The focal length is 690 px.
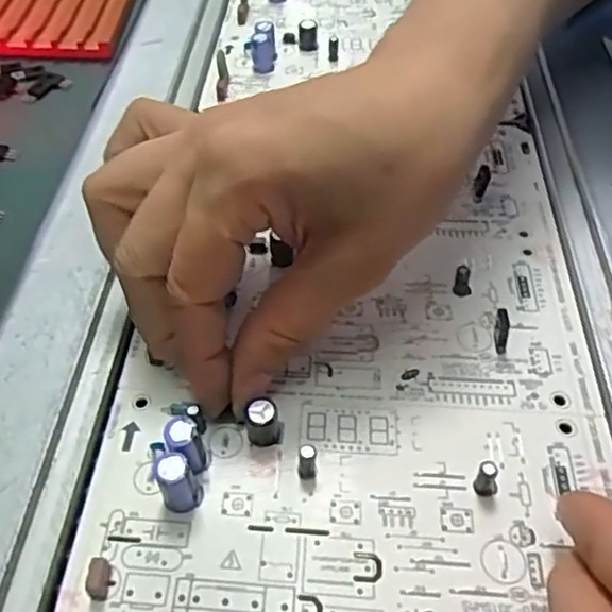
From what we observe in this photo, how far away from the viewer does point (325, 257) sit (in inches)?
7.93

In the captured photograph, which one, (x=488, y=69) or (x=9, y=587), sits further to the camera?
(x=488, y=69)

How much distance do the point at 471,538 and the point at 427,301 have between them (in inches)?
3.40

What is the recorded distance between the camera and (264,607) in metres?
0.187

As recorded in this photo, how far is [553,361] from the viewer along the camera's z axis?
23.8 centimetres

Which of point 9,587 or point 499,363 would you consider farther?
point 499,363

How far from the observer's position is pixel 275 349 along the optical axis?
21.1 cm

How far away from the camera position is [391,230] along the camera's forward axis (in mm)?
201

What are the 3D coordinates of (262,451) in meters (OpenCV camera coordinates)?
(-0.014, 0.045, 0.216)

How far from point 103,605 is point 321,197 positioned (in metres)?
0.125

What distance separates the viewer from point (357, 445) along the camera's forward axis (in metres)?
0.218

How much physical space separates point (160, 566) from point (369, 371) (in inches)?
3.55

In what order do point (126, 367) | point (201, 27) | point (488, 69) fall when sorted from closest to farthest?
point (488, 69), point (126, 367), point (201, 27)

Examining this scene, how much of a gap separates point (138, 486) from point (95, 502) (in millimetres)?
13

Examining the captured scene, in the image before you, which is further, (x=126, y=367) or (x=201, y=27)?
(x=201, y=27)

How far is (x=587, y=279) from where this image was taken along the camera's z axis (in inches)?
10.00

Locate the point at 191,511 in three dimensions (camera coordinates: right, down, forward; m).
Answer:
(-0.034, 0.060, 0.203)

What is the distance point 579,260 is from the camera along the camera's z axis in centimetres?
26.1

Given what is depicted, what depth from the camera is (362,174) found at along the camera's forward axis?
0.188 meters

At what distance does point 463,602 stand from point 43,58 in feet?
1.042

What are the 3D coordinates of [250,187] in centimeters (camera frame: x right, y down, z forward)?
(-1.5, -3.1, 17.8)

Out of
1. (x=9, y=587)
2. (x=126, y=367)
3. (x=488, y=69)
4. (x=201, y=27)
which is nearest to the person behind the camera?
(x=9, y=587)

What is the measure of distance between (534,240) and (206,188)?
14.8 cm
